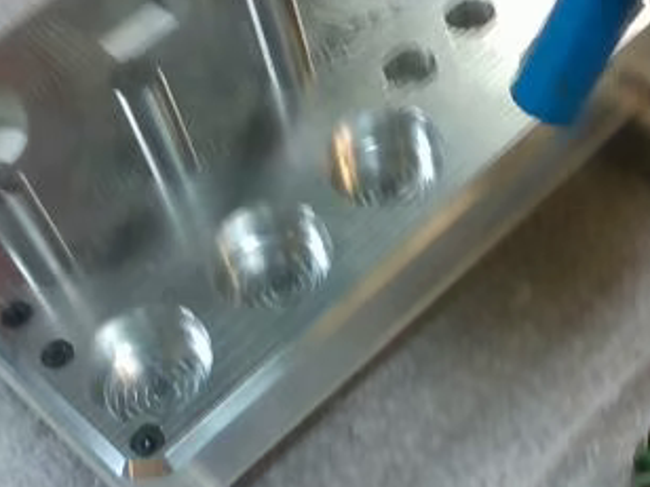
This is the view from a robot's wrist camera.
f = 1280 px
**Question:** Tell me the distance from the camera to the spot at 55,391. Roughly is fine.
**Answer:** 383 millimeters

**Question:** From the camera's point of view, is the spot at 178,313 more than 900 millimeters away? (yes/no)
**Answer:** no

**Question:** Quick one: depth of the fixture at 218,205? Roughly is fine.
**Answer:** 413 millimeters

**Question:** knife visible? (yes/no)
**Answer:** no

